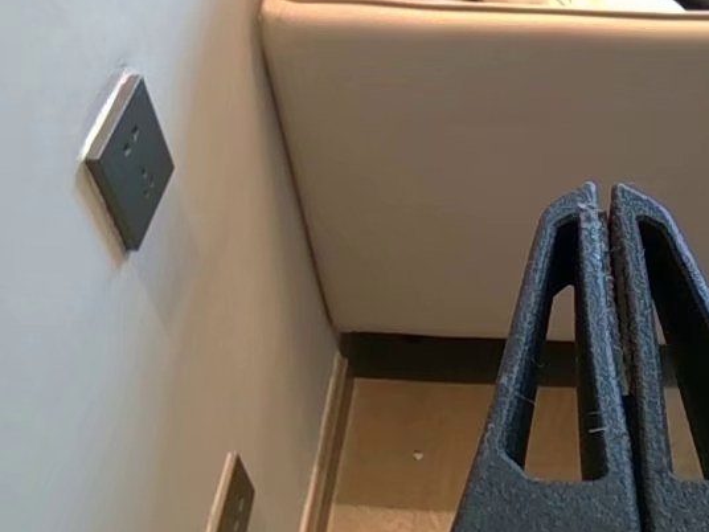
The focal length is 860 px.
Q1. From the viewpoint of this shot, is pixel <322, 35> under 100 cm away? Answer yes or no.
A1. Yes.

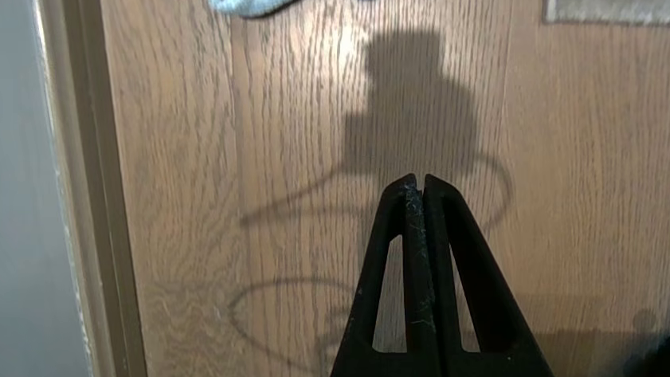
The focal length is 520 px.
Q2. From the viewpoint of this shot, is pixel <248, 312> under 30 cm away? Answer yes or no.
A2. No.

